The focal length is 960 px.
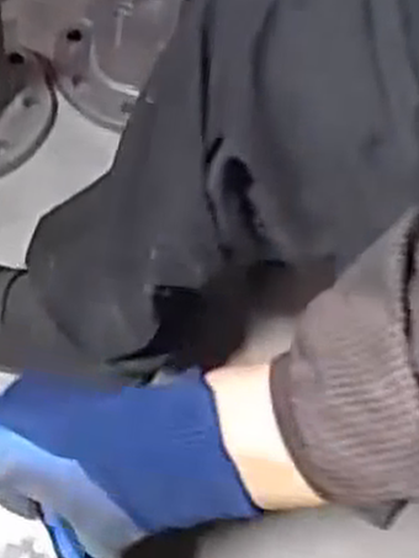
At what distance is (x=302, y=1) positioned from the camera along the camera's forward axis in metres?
0.409

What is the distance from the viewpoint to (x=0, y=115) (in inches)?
34.88

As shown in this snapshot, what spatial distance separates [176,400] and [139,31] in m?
0.556

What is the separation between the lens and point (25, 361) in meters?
0.729

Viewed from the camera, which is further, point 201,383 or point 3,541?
point 3,541

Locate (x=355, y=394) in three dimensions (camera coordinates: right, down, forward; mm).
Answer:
(52, 41, 364)

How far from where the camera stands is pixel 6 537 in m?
0.468

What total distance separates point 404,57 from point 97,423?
19.6 centimetres

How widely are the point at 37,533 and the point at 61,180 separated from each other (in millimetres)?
474

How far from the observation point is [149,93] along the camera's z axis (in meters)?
0.505

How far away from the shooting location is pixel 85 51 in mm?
964

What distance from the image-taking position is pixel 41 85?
3.097ft

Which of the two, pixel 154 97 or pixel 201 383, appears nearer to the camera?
pixel 201 383

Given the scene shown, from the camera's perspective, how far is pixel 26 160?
0.890 meters

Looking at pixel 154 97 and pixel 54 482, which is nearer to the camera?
pixel 54 482

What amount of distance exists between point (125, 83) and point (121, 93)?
18 millimetres

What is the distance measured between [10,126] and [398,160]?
57.3 cm

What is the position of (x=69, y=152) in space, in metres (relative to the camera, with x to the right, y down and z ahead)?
(-0.133, -0.120, 0.903)

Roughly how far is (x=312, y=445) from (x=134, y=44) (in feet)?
2.011

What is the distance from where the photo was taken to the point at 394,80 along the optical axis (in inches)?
14.99

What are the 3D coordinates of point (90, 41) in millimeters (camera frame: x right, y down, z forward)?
(-120, -242, 958)
